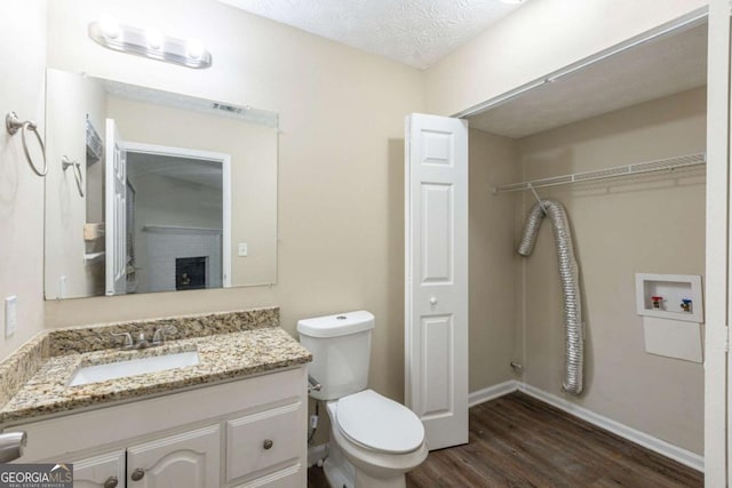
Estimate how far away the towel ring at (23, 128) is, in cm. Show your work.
Edges: (6, 113), (46, 173)
Actual span ~ 22.5 cm
Span in pixels = sqrt((46 - 6)**2 + (173 - 113)**2) = 72 px
Focal length ~ 330 px
Depth = focal length * actual span / span in pixels = 330 * 22.5 / 72 = 103.1 cm
